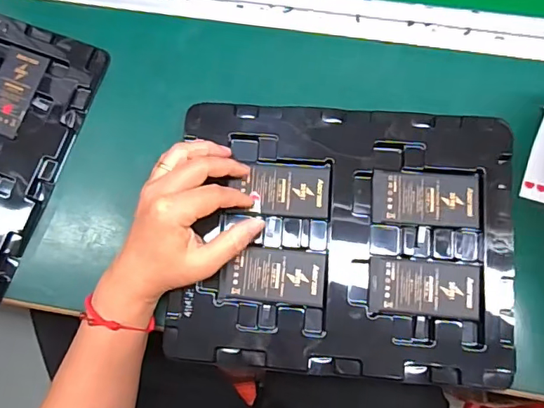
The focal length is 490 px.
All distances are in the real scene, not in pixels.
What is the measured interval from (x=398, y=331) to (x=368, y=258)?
0.06 metres

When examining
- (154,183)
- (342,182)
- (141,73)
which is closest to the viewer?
(154,183)

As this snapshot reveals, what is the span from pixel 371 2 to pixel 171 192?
284 mm

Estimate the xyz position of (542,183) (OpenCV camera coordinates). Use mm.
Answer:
(238, -18, 449)

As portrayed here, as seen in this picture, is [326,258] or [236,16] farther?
[236,16]

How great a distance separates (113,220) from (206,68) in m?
0.17

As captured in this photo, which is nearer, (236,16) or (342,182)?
(342,182)

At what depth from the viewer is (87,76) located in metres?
0.46

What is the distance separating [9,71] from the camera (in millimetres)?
462

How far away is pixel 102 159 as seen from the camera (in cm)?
45.1

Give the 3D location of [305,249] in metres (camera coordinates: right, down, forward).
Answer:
(0.028, 0.038, 0.409)

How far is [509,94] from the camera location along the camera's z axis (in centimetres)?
46.8

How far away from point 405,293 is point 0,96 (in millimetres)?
412

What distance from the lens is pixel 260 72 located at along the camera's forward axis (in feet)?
1.56

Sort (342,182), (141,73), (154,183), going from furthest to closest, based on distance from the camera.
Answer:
1. (141,73)
2. (342,182)
3. (154,183)

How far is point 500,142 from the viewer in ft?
1.40

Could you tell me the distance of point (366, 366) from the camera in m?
0.39

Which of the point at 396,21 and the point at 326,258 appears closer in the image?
the point at 326,258

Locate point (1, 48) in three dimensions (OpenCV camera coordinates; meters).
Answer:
(-0.267, -0.154, 0.466)

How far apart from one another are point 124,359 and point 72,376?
0.137 feet

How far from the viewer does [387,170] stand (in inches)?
16.52

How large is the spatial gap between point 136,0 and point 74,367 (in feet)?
1.16

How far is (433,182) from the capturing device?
419 millimetres
